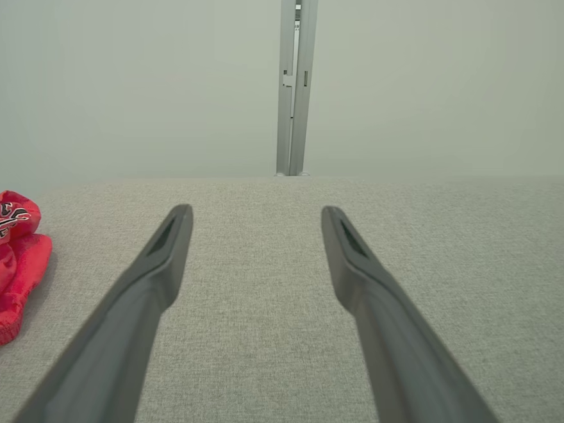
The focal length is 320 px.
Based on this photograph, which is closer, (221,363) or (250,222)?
(221,363)

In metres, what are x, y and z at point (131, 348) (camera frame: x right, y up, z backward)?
(-0.031, -0.029, -0.063)

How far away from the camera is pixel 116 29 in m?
0.632

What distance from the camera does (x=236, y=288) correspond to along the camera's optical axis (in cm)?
28.6

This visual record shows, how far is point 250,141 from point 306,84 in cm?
19.8

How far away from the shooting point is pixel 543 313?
11.30 inches

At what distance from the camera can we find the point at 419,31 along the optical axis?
0.738 metres

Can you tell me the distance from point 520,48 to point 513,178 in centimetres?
45.4

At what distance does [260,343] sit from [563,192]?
548mm

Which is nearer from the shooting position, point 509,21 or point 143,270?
point 143,270

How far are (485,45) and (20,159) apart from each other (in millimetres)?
1206

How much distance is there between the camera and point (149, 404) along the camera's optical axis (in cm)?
20.2

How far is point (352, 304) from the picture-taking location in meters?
0.088

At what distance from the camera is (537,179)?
562 millimetres

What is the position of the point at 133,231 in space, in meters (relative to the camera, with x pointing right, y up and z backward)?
(-0.176, -0.023, -0.356)

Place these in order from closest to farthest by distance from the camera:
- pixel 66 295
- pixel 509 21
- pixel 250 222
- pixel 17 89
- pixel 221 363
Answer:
pixel 221 363 < pixel 66 295 < pixel 250 222 < pixel 17 89 < pixel 509 21

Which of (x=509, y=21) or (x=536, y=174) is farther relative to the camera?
(x=536, y=174)

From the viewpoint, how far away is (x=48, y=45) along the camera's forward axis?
0.621m

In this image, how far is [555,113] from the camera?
0.899 m

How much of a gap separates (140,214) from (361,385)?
310 mm

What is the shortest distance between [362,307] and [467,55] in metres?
0.916

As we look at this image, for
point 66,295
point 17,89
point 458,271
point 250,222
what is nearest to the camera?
point 66,295

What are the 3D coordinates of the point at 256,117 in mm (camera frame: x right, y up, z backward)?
(-64, 239, -781)
